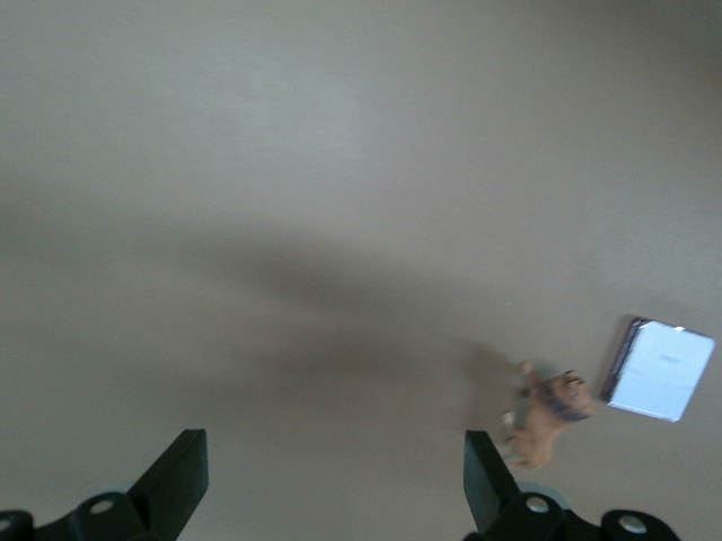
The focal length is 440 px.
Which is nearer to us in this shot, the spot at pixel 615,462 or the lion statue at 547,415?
The lion statue at 547,415.
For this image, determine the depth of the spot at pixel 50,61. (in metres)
0.298 metres.
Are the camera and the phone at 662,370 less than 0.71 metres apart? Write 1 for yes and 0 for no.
1
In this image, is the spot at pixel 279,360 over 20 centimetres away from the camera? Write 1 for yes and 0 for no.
1
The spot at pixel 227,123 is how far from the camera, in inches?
12.6 inches.
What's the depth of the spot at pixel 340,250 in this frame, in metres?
0.349 metres.
